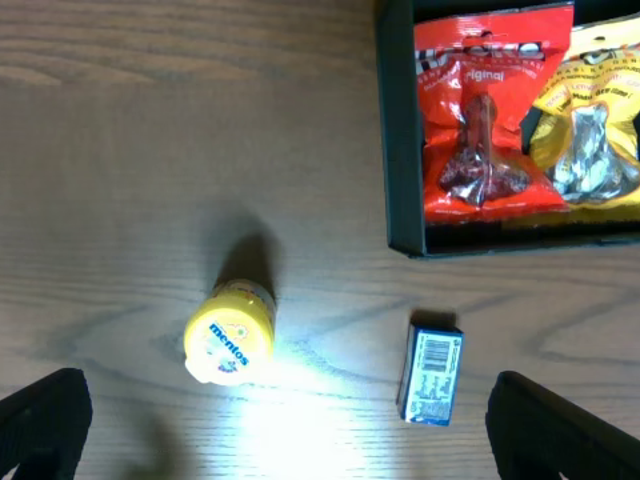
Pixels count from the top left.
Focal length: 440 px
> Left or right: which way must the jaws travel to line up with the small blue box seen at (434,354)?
right
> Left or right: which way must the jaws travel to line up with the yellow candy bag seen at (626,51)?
right
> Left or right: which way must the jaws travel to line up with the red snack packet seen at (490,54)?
right
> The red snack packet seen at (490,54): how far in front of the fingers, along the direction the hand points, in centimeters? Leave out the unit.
24.8
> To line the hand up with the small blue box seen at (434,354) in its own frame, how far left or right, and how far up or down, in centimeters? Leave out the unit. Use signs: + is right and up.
11.7, -15.6
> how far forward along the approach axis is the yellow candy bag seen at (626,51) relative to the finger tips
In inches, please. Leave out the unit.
9.7
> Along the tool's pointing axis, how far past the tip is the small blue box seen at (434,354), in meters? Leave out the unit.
0.193
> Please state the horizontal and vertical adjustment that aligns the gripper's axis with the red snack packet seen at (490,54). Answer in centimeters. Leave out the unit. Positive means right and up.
14.0, 5.7
